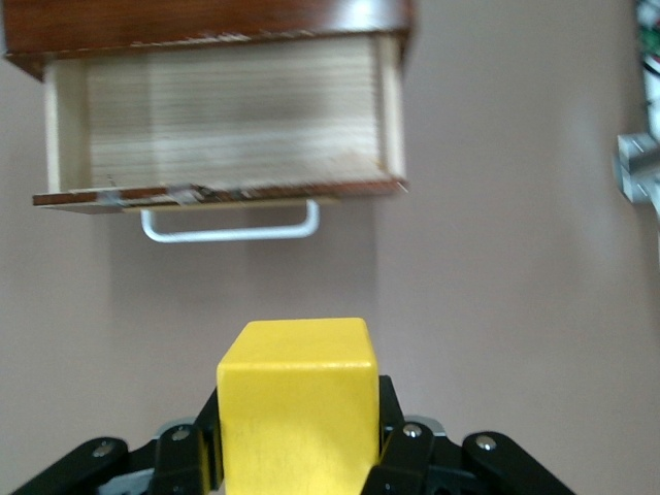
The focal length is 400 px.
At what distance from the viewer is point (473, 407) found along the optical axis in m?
0.511

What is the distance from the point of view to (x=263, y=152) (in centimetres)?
40.8

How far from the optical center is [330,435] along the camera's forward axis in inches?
5.09

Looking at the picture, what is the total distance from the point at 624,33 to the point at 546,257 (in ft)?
1.060

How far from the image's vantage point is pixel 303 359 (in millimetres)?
132

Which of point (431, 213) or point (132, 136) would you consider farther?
point (431, 213)

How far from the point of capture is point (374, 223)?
20.74 inches

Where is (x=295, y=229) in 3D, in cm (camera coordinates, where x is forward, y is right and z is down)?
(51.6, -4.8, -2.5)

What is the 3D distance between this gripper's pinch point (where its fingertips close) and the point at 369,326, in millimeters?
362

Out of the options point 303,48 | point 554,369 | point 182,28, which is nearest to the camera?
point 182,28

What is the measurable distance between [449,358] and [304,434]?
1.395 ft

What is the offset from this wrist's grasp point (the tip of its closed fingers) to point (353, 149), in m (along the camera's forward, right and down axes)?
(0.242, 0.032, -0.161)

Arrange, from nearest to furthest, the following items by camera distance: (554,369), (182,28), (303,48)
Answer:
(182,28) → (303,48) → (554,369)

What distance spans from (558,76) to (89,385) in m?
0.747

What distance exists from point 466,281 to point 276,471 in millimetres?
437

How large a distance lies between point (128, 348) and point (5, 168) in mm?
298

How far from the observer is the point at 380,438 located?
0.132 metres

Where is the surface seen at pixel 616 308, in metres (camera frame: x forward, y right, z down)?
(0.516, 0.370, 0.078)

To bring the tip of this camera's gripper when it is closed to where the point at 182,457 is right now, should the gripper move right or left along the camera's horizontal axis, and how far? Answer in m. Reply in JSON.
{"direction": "left", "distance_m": 0.028}

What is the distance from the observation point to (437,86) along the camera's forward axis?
21.06 inches

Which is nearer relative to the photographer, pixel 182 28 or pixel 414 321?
pixel 182 28

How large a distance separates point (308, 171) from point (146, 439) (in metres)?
0.405

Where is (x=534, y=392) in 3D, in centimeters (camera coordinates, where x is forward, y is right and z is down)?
(51.1, 26.1, 18.5)

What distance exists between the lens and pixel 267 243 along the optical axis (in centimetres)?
52.7

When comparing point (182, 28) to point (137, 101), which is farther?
point (137, 101)

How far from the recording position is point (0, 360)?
0.522 metres

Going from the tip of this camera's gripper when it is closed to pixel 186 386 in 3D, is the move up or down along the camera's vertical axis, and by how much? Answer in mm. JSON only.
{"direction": "down", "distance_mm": 119}
